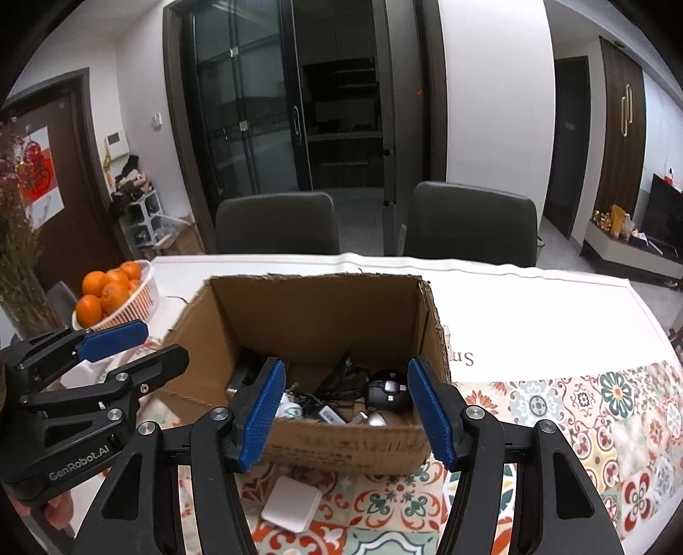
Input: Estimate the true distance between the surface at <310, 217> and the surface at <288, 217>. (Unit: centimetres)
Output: 5.7 cm
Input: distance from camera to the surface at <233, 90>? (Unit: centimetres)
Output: 105.1 cm
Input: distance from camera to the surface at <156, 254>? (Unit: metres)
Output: 1.447 m
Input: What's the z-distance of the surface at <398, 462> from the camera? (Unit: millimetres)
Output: 172 mm
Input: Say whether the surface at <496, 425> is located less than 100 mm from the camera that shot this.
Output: yes
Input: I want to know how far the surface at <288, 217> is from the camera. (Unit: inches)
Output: 24.3 in
